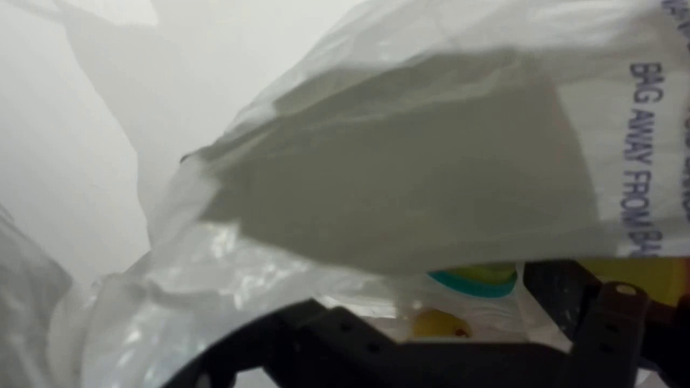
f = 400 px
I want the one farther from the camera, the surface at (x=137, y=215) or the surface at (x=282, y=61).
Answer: My answer is the surface at (x=137, y=215).
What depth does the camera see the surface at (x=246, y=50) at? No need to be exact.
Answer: Around 22 cm.
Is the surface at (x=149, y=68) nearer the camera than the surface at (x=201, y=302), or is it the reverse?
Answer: I'd say the surface at (x=201, y=302).
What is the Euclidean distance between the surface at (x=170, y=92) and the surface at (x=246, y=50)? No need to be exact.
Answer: The distance is about 6 cm.
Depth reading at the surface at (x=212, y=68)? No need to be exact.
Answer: That's 23 cm.
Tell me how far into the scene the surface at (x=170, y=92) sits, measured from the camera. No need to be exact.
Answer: It's roughly 25 cm from the lens.
